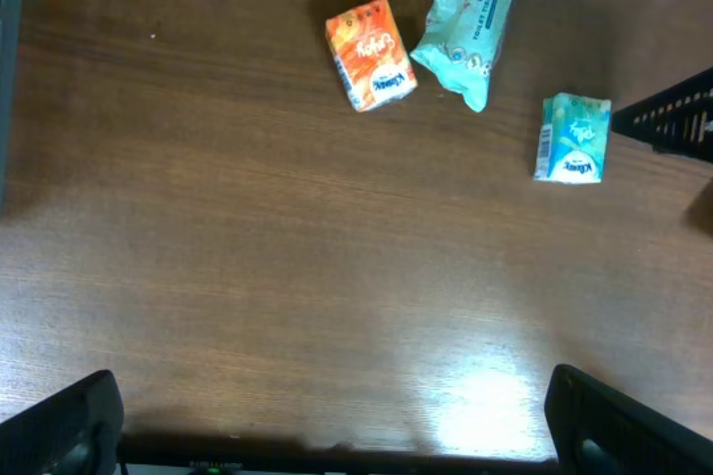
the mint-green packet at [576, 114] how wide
5.7 cm.
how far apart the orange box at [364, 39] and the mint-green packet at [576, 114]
19.7 cm.
